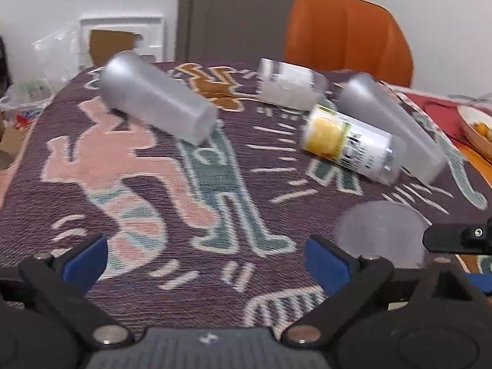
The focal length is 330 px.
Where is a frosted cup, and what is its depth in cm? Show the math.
Position in the image: (133, 87)
Edge pixels: (144, 121), (171, 77)
Apparent span = sqrt((171 - 144)^2 + (121 - 77)^2) = 52 px
Physical span ≈ 6.6 cm
Depth = focal length * physical span / apparent span = 330 * 6.6 / 52 = 41.9 cm
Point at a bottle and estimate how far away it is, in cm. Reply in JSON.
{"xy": [332, 135], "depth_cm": 37.4}
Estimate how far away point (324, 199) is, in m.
0.35
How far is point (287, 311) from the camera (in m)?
0.24
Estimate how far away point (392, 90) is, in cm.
65.3
